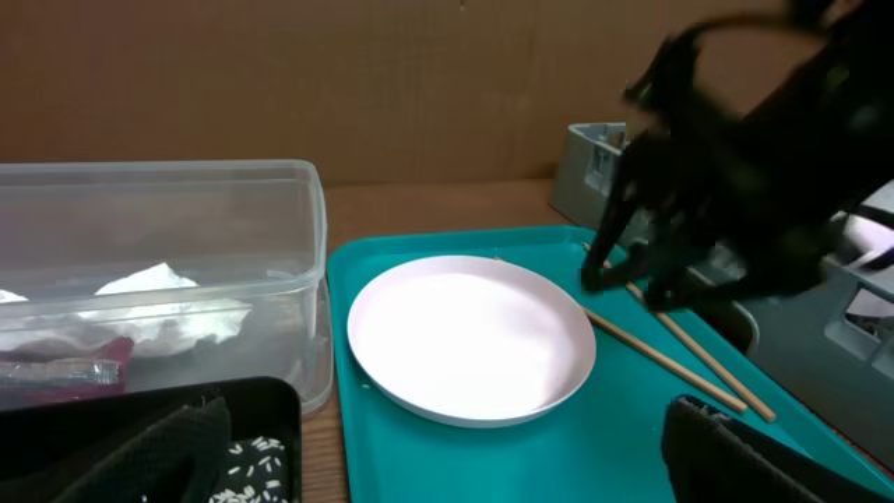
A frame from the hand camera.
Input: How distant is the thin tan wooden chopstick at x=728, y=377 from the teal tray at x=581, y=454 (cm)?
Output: ~14.9 centimetres
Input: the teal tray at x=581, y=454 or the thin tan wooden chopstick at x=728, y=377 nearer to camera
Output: The teal tray
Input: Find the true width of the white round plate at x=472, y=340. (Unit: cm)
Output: ~18.2 centimetres
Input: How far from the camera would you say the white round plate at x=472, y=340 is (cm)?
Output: ~35.8 centimetres
